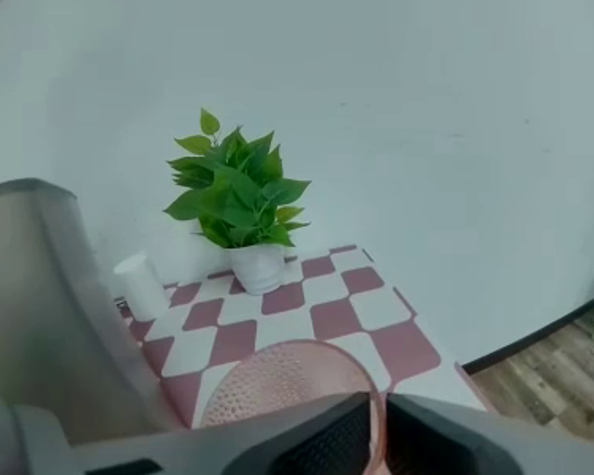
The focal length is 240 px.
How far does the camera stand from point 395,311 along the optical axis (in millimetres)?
299

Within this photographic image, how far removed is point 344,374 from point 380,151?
1.588 ft

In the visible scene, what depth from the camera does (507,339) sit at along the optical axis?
27.49 inches

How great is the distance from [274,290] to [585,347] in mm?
1556

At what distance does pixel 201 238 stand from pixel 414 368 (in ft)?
1.562

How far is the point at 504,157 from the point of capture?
0.484 m

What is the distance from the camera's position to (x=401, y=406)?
7.2cm

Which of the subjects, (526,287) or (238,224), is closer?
(238,224)

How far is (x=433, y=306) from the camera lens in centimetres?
61.4

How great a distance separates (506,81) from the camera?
42.1cm

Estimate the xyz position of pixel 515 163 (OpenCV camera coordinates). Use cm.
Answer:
(59.1, -24.3, 48.7)

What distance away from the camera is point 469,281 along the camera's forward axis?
59.4 centimetres

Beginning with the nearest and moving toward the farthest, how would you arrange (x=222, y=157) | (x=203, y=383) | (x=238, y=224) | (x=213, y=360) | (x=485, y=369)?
(x=203, y=383)
(x=213, y=360)
(x=238, y=224)
(x=222, y=157)
(x=485, y=369)

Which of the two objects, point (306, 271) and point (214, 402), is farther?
point (306, 271)

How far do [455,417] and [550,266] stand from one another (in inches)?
42.86

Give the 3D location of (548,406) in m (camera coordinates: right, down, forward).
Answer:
(0.966, 0.677, 0.449)

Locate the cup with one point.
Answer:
[143,290]

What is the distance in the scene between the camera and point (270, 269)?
407mm
